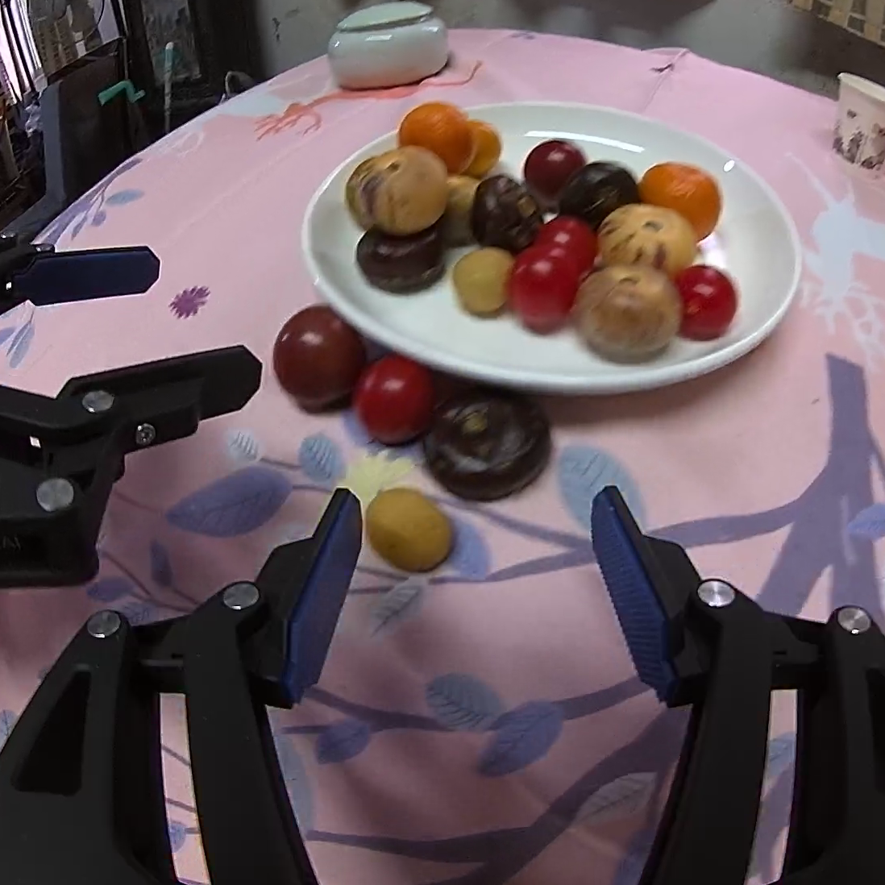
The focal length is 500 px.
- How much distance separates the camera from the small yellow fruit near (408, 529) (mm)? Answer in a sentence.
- The small yellow fruit near (408, 529) lies at roughly 142 mm from the camera.
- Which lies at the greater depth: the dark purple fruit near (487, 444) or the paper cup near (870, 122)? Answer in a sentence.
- Between the paper cup near (870, 122) and the dark purple fruit near (487, 444), the one that lies farther from the camera is the paper cup.
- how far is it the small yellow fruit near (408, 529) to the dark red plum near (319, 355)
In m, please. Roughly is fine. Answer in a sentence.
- The 3D distance between the small yellow fruit near (408, 529) and the dark red plum near (319, 355) comes to 0.07 m.
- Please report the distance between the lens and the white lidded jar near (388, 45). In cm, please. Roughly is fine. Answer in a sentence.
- From where the picture was taken, the white lidded jar near (388, 45) is about 43 cm away.
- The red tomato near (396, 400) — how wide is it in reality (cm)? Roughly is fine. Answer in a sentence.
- Side to side, the width of the red tomato near (396, 400) is about 3 cm.
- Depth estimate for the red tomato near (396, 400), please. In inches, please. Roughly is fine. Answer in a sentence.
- The z-distance from the camera to the red tomato near (396, 400) is 7 in.
